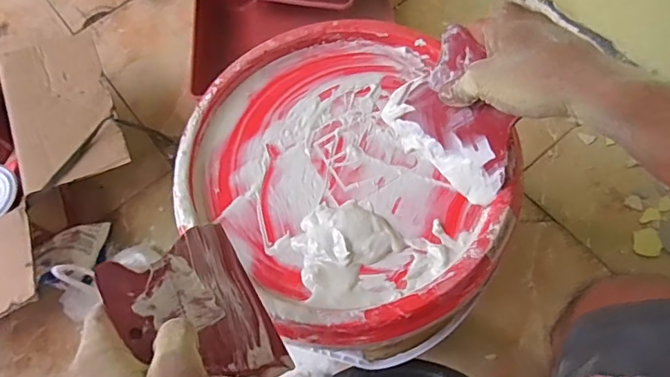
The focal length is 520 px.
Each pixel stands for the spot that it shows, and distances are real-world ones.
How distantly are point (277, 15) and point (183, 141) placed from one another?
0.585 m

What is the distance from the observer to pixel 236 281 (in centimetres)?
40.1

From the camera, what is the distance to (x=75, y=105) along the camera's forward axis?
81.9cm

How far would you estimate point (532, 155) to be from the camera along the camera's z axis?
0.837 m

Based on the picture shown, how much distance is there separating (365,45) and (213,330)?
12.35 inches

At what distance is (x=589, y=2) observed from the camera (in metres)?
0.816

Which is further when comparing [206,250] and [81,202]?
[81,202]

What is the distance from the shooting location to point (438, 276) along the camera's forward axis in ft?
1.364

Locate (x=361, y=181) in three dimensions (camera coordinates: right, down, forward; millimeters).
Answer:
(24, -7, 467)

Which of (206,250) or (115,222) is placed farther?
(115,222)

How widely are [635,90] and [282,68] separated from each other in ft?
1.089

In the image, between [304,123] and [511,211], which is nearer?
[511,211]

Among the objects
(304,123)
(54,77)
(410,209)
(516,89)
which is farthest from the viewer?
(54,77)

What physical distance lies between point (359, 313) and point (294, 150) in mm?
167

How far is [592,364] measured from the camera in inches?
13.78

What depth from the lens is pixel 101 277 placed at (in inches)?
13.35

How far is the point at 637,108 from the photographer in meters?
0.306

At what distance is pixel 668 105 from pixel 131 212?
2.658 ft

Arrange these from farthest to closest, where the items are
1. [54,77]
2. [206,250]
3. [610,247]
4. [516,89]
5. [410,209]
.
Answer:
[54,77]
[610,247]
[410,209]
[206,250]
[516,89]

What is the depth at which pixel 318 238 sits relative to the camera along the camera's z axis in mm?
443

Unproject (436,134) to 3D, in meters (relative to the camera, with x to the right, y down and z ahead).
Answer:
(0.089, -0.047, 0.450)

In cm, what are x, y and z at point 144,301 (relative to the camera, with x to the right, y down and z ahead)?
(-12.2, 7.3, 34.6)

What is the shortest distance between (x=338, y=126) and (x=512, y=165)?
16.4 centimetres
